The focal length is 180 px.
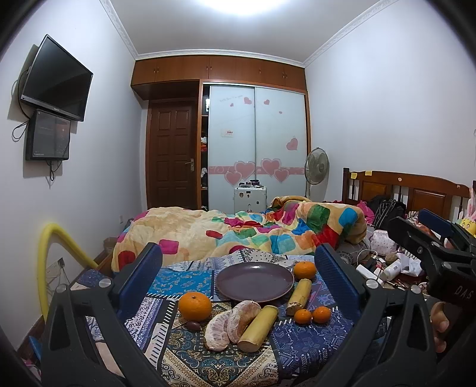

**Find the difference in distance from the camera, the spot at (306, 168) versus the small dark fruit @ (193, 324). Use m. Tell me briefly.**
Looks like 1.64 m.

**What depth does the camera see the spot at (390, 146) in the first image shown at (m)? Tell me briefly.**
1.09 m, roughly.

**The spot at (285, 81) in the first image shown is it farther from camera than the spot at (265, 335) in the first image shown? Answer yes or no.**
yes

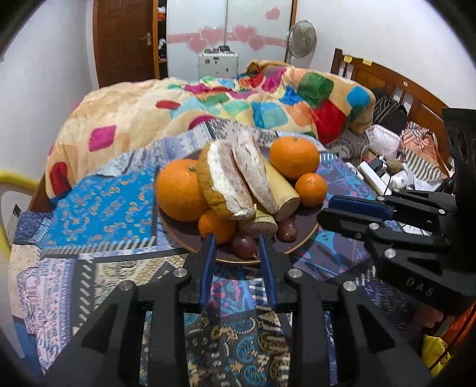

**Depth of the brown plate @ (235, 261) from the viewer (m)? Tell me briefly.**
I'd say 0.14 m.

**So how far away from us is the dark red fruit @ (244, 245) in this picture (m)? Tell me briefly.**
Roughly 0.15 m.

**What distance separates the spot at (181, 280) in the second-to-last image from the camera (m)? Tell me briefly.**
Roughly 0.43 m from the viewpoint.

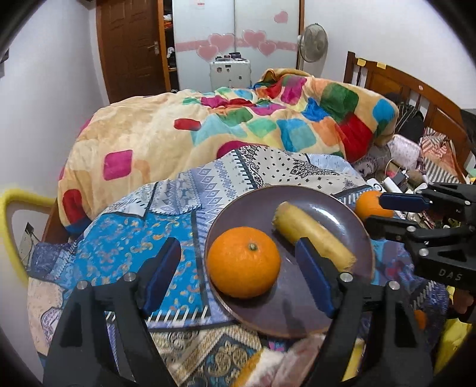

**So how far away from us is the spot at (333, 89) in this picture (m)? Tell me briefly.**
That's 0.55 m.

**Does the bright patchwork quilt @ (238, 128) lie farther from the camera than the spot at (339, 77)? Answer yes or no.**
no

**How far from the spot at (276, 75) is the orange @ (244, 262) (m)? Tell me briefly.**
About 1.02 m, straight-line.

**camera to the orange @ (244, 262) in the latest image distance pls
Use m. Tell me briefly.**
0.14 m from the camera.

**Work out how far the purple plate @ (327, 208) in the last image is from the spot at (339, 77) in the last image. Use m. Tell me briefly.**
Best guess: 1.75 m.

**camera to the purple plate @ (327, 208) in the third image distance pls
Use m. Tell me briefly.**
Close to 0.23 m.

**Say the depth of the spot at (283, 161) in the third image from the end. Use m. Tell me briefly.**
2.40 m.

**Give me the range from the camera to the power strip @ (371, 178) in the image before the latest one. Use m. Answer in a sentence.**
The camera is 0.54 m from the power strip @ (371, 178) in the image before the latest one.

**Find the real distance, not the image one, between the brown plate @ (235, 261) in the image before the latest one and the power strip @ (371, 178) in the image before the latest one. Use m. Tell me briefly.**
The distance is about 0.63 m.

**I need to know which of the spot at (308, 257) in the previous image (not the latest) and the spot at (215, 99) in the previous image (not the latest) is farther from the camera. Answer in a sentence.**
The spot at (215, 99) in the previous image (not the latest) is the farther one.

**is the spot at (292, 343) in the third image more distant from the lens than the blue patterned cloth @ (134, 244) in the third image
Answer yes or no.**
no

